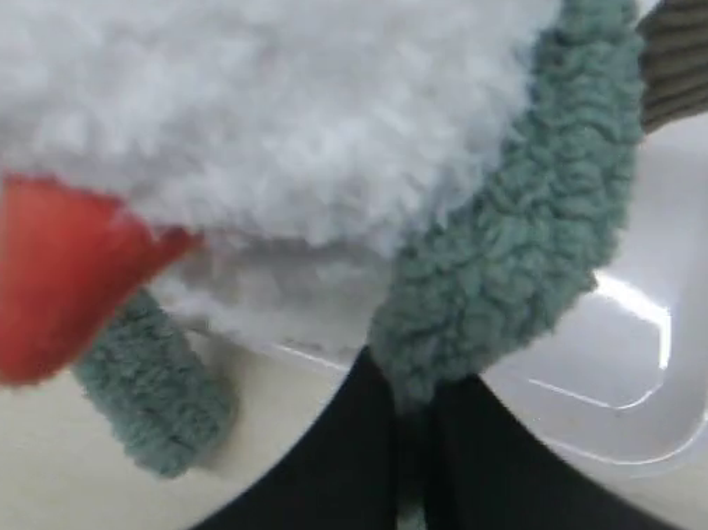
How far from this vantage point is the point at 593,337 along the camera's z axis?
0.225 meters

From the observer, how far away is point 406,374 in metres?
0.099

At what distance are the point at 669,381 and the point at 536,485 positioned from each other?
16.9cm

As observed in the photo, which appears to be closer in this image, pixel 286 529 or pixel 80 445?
pixel 286 529

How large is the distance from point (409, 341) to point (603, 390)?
0.148 meters

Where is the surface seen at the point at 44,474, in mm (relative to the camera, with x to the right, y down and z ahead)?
(-109, 74, 254)

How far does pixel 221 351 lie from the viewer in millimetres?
245

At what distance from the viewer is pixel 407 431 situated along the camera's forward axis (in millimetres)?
101

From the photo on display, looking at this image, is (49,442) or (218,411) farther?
(49,442)

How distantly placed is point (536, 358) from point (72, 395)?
164 mm

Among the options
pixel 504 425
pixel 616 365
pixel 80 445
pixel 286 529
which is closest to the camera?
pixel 286 529

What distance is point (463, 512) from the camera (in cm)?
6.7

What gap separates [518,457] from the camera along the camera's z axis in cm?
7.9

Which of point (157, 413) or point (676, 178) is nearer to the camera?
point (157, 413)

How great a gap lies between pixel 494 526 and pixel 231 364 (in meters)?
0.190

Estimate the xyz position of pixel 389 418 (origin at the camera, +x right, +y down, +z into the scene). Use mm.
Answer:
(5, 20, 92)

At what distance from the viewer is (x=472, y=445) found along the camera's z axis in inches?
3.22

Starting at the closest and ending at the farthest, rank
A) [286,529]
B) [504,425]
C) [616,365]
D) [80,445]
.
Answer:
[286,529] < [504,425] < [616,365] < [80,445]

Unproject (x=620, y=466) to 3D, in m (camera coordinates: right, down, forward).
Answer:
(0.084, 0.063, 0.218)

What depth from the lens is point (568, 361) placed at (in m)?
0.225

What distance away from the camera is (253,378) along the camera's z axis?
0.796 ft

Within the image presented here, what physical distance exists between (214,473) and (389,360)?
6.44 inches

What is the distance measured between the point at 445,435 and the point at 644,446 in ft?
0.520
